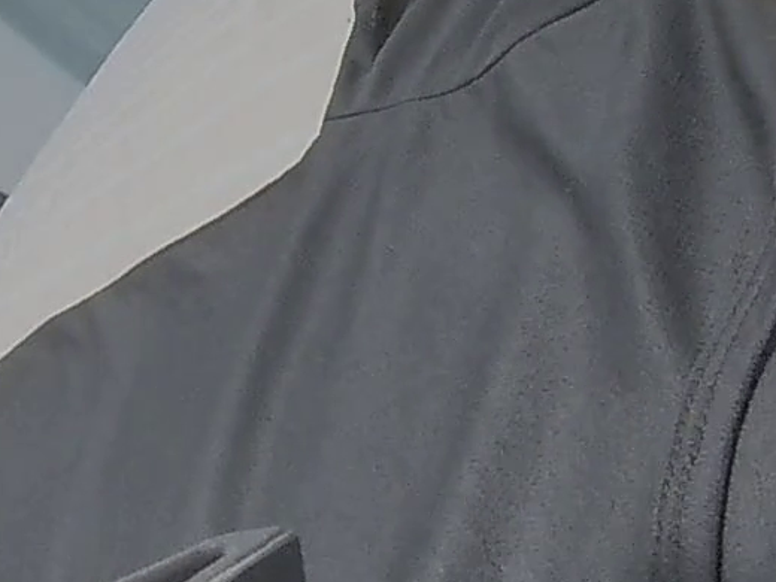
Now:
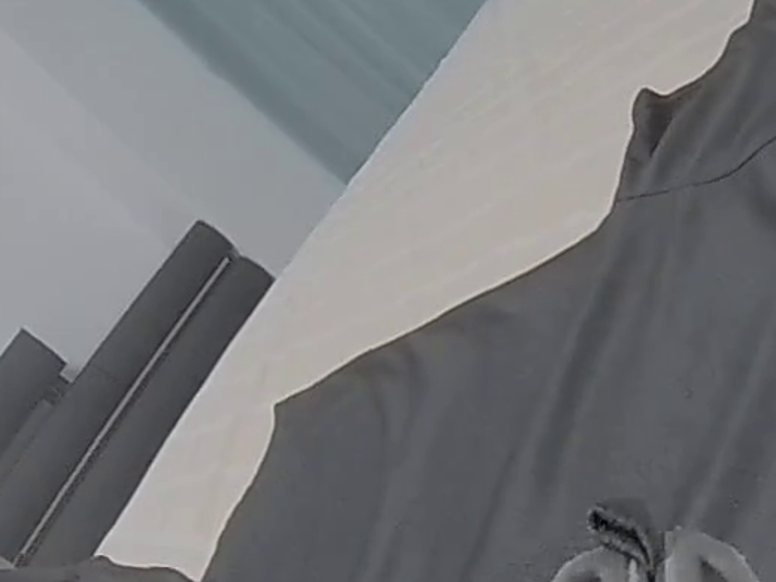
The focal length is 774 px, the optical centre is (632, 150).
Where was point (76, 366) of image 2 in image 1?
out of view
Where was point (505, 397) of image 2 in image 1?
[184, 394]
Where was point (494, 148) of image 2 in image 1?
[217, 54]
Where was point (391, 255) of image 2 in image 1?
[102, 188]
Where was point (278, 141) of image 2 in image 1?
[20, 54]
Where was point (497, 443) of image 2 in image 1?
[173, 462]
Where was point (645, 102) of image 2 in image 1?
out of view
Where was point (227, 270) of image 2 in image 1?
out of view
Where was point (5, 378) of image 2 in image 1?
out of view
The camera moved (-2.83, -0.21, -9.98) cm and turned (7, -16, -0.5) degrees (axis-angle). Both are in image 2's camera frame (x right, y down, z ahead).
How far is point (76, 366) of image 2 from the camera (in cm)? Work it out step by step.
Same point in image 1: out of view, so can't triangulate
Depth ≈ 202.3 cm
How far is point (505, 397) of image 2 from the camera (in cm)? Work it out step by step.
Same point in image 1: (184, 394)
Lens distortion: too large to triangulate
Depth ≈ 38.4 cm
